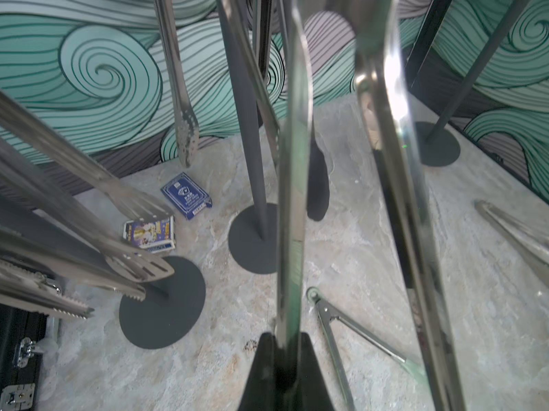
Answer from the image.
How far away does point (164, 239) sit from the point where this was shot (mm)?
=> 432 millimetres
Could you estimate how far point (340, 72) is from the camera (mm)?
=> 619 millimetres
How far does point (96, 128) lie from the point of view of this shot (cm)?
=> 47.0 centimetres
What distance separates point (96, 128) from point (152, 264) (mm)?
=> 400 millimetres
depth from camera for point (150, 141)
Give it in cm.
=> 53.4 centimetres
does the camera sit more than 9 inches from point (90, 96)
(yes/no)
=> yes
